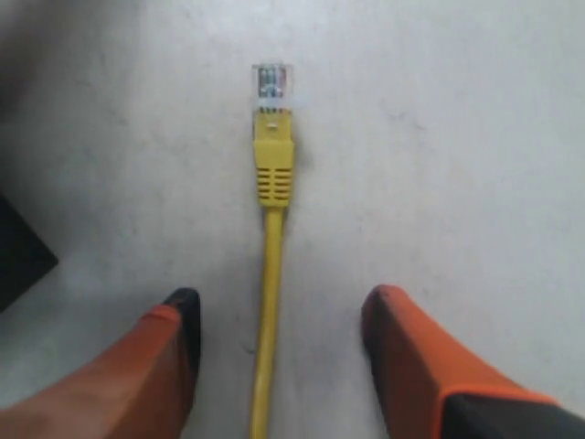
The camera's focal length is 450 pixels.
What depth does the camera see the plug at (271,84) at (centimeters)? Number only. 12.4
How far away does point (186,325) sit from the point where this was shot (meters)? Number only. 0.101
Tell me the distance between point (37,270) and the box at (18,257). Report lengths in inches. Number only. 0.3
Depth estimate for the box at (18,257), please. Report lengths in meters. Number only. 0.120
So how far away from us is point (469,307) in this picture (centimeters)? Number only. 13.1
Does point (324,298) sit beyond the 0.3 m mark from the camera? Nope
